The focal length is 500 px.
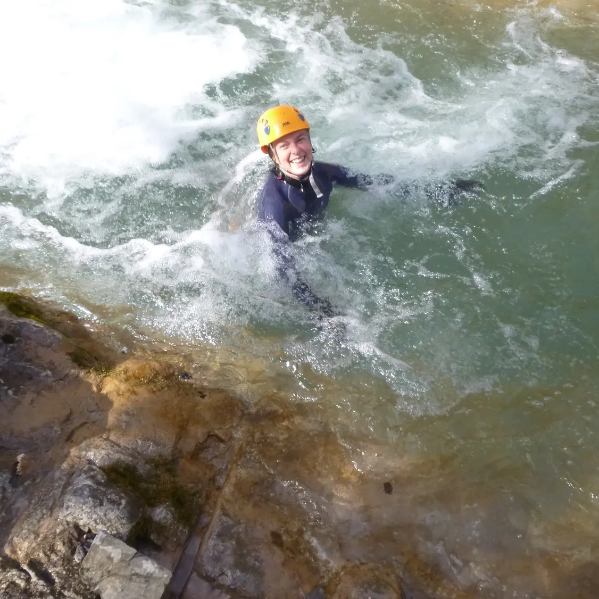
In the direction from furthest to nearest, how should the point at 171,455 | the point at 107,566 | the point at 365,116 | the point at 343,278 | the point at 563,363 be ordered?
the point at 365,116 > the point at 343,278 > the point at 563,363 > the point at 171,455 > the point at 107,566

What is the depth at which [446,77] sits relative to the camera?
7.04 m

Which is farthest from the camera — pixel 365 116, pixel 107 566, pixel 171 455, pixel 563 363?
pixel 365 116

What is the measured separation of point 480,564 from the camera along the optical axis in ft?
10.4

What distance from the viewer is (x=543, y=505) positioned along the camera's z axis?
3398mm

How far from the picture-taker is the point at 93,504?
2.98 m

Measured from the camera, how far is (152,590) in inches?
108

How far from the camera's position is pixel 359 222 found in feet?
17.8

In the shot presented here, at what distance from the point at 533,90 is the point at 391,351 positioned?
468 centimetres

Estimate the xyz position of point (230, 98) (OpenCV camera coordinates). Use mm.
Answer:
(-974, -2840, 7021)

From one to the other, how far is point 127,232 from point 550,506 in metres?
4.70

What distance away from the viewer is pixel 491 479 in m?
3.51

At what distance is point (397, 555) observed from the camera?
318cm

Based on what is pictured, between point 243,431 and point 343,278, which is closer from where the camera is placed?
point 243,431

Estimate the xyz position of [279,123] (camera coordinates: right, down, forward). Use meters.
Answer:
(-0.19, -1.67, 4.72)

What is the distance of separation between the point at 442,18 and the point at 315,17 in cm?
206

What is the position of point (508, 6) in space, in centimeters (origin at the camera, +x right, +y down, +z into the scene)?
(336, -470, 799)

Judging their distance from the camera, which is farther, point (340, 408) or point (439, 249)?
point (439, 249)

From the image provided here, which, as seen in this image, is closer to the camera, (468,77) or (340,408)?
(340,408)

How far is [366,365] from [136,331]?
2.05 m

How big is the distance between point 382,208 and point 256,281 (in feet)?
5.48

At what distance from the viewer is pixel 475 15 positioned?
7825mm

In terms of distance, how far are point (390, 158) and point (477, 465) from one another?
12.8 feet
